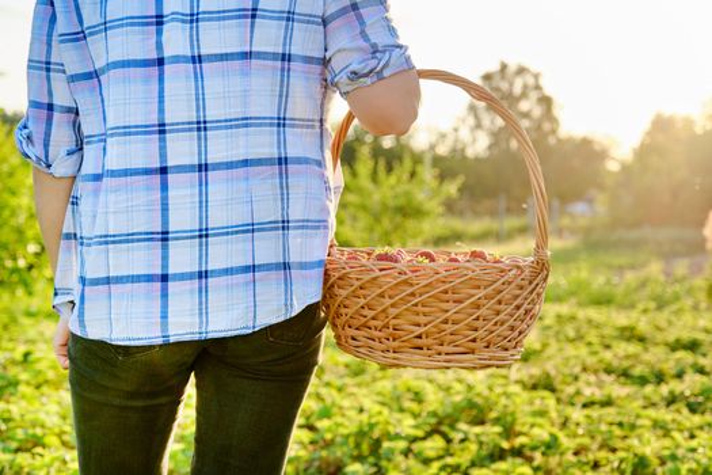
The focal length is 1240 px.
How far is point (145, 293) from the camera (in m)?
1.94
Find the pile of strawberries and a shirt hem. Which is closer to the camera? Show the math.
Pile of strawberries: at (426, 257), depth ≈ 238.2 cm
Shirt hem: at (197, 333), depth ≈ 194.5 cm
Comparison: 194.5 < 238.2
Answer: shirt hem
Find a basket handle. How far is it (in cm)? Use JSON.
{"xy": [518, 137], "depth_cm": 227.2}
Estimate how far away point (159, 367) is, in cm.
197.4
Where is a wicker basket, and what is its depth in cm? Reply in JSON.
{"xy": [438, 289], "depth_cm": 209.3}
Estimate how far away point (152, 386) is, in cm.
199.9
